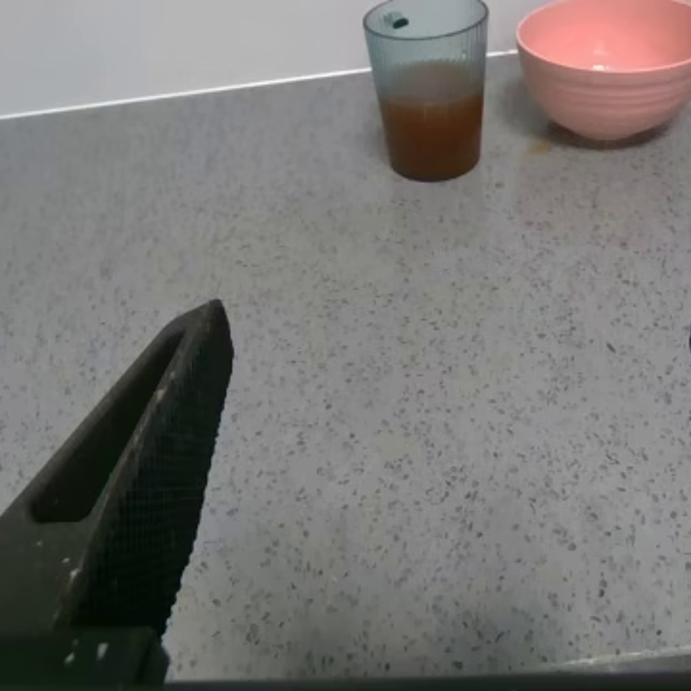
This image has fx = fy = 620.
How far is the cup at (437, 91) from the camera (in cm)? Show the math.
Actual span ≈ 7.3 cm
Endpoints: (377, 91), (482, 91)
Apparent span = 482 - 377 = 105 px
Distance = focal length · actual span / apparent span = 620 · 7.3 / 105 = 43.1 cm
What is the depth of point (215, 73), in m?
0.610
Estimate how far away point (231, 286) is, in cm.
40.4
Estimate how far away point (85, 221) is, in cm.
47.4
